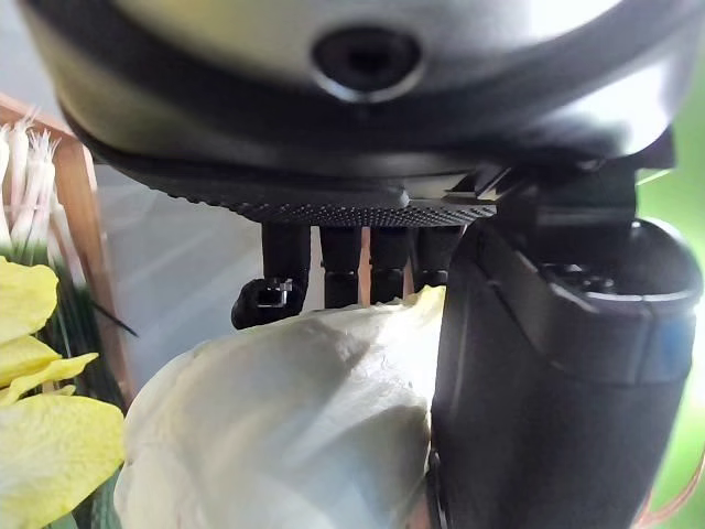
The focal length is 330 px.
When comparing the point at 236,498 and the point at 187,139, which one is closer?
the point at 187,139

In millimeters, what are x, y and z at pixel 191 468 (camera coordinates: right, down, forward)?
(-41, 43, 76)

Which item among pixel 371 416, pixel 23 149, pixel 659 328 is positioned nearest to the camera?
pixel 659 328

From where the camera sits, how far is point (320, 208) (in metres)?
0.07

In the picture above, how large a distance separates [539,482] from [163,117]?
0.237ft

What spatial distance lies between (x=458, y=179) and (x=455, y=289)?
2.1 centimetres

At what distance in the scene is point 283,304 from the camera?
12.1 centimetres

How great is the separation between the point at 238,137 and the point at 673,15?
0.168ft

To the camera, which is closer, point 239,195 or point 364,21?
point 364,21

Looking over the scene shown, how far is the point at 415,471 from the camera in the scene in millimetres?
81

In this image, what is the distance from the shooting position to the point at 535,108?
0.04m

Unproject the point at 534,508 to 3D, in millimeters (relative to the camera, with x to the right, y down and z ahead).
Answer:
(27, 37, 53)

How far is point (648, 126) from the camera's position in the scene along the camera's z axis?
44mm

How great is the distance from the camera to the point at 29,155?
1.320ft

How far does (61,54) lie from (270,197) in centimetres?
3.3

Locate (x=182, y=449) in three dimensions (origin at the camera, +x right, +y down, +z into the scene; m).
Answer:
(-0.044, 0.040, 0.078)

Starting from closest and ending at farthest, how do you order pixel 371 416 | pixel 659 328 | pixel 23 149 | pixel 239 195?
pixel 659 328, pixel 239 195, pixel 371 416, pixel 23 149

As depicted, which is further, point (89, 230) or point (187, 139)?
point (89, 230)

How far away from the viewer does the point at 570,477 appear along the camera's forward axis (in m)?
0.04

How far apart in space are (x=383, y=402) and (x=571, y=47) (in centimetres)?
8.3

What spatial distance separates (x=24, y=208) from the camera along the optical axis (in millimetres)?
389

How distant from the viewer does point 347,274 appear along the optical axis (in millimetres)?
151

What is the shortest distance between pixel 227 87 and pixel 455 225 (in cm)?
8.9
